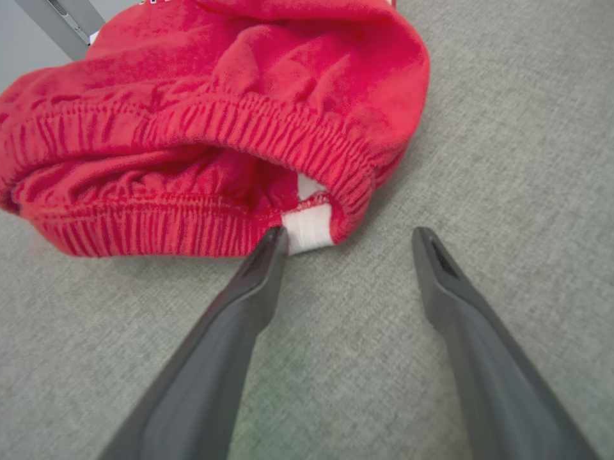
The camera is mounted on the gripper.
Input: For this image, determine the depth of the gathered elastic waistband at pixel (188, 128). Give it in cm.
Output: 9.9 cm
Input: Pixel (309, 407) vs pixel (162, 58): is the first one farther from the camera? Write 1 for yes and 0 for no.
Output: 0
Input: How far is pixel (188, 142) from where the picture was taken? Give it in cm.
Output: 10.1 cm
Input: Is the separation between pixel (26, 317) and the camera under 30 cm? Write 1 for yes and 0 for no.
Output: 1
